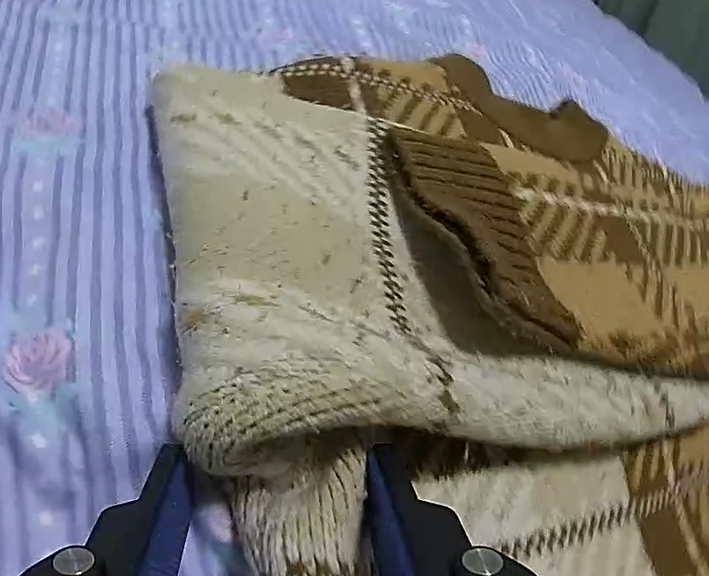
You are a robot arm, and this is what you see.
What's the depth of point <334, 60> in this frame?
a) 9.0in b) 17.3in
a) 9.0in
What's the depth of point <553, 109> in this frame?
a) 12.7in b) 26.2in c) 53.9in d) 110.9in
a) 12.7in
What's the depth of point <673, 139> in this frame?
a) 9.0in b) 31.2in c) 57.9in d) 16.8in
d) 16.8in
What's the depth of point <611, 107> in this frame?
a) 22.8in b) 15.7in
b) 15.7in
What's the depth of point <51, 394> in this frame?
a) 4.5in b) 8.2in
a) 4.5in
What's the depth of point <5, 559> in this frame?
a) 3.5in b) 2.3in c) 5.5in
a) 3.5in
